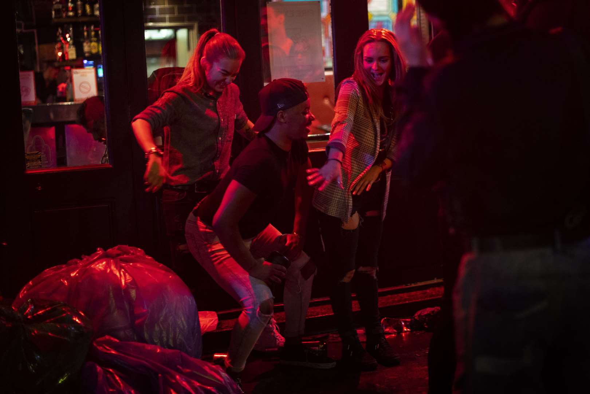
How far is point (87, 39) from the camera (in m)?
5.102
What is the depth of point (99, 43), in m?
4.898
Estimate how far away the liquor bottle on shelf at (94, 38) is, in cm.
507.0
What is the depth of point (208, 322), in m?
4.539
